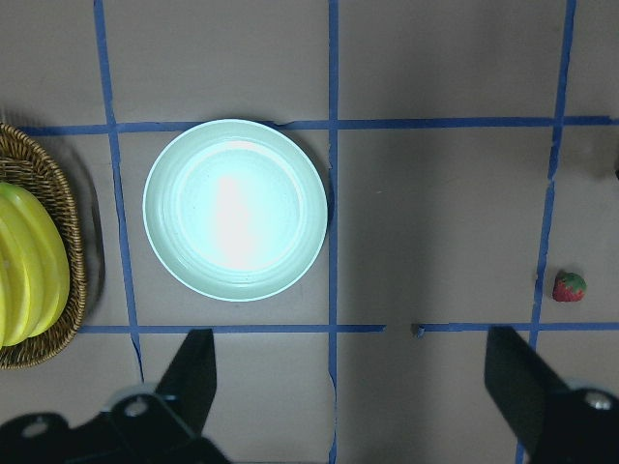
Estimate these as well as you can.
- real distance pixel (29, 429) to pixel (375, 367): 0.49 m
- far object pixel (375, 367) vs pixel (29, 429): Pixel (375, 367)
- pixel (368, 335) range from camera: 0.54 m
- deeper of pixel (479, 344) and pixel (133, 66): Pixel (479, 344)
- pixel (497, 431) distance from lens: 0.57 m
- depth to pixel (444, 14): 0.45 m
